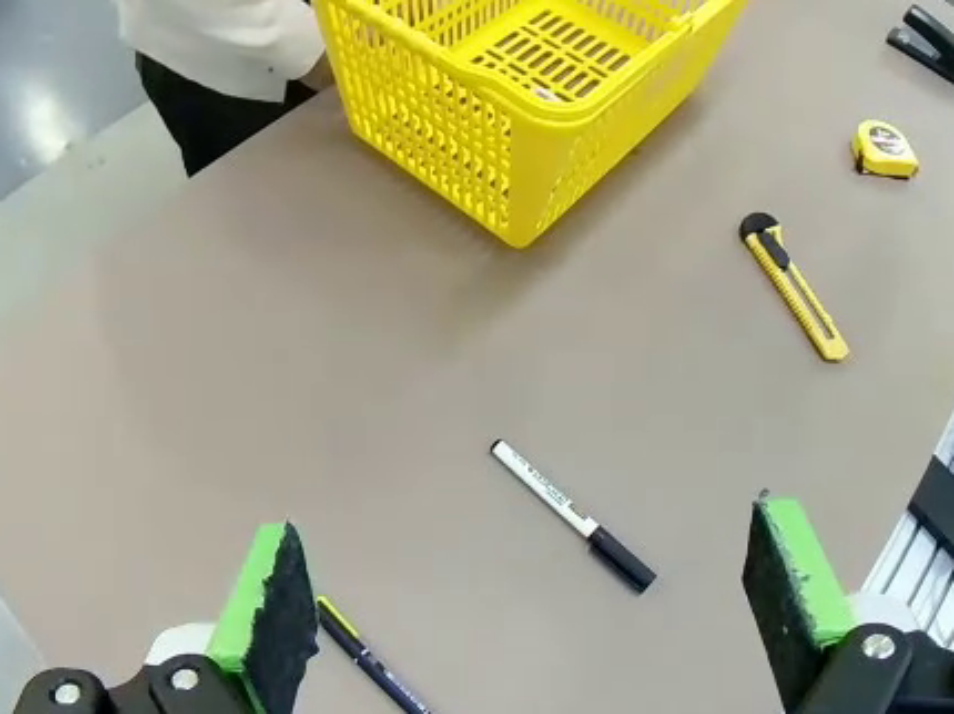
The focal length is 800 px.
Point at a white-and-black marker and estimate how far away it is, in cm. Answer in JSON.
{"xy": [609, 551], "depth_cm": 48.5}
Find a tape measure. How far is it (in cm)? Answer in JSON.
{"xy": [886, 154], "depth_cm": 70.1}
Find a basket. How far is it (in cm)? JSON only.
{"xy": [526, 3], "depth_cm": 76.9}
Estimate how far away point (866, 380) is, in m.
0.586
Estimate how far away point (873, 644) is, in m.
0.089
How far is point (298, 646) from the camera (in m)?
0.121
